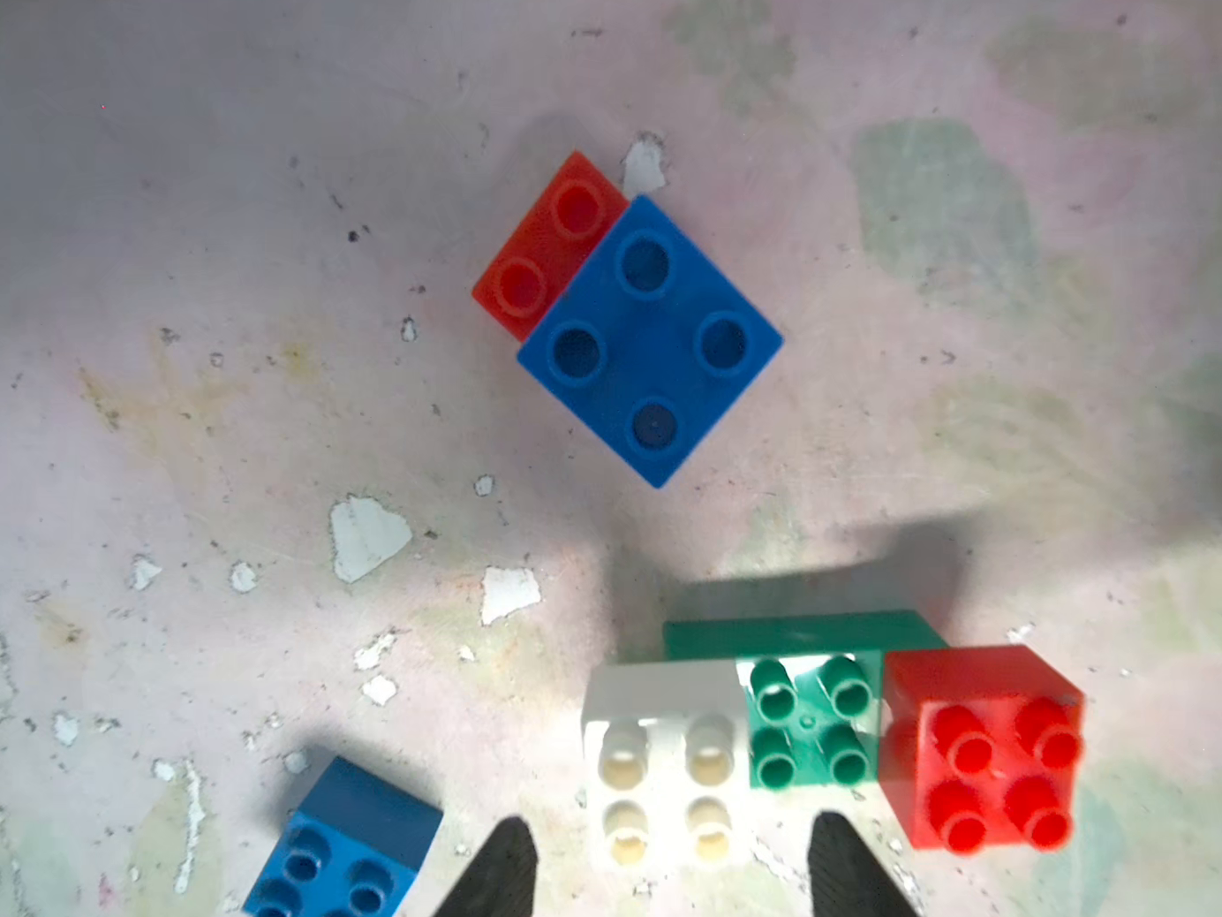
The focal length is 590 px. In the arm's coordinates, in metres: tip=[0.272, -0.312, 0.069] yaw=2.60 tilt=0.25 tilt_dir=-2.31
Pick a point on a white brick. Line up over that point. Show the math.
White brick: at (667, 710)
Spot straight below the gripper: (666, 754)
Gap right in the picture ≈ 0.000 m
Gap up in the picture ≈ 0.008 m
Picture right, in the arm's axes = (cos(yaw), sin(yaw)) = (cos(2.60), sin(2.60)) = (-0.857, 0.516)
Picture up, in the arm's axes = (-sin(yaw), cos(yaw)) = (-0.516, -0.857)
Move = gap right · picture right + gap up · picture up = 0.000 · (-0.857, 0.516) + 0.008 · (-0.516, -0.857) = (-0.004, -0.007) m
Target = tip + move = (0.272, -0.312) + (-0.004, -0.007) = (0.268, -0.319) m
Length of the move = √((-0.004)² + (-0.007)²) = 0.008 m
Lined up already (within 0.02 m)? 0.008 < 0.02, so yes
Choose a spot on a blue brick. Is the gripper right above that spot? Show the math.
Blue brick: at (650, 346)
Spot straight below the gripper: (666, 754)
Gap right in the picture ≈ -0.002 m
Gap up in the picture ≈ 0.070 m
Picture right, in the arm's axes = (cos(yaw), sin(yaw)) = (cos(2.60), sin(2.60)) = (-0.857, 0.516)
Picture up, in the arm's axes = (-sin(yaw), cos(yaw)) = (-0.516, -0.857)
Move = gap right · picture right + gap up · picture up = -0.002 · (-0.857, 0.516) + 0.070 · (-0.516, -0.857) = (-0.034, -0.061) m
Target = tip + move = (0.272, -0.312) + (-0.034, -0.061) = (0.238, -0.373) m
Length of the move = √((-0.034)² + (-0.061)²) = 0.070 m
Lined up (within 0.02 m)? 0.070 ≥ 0.02, so no
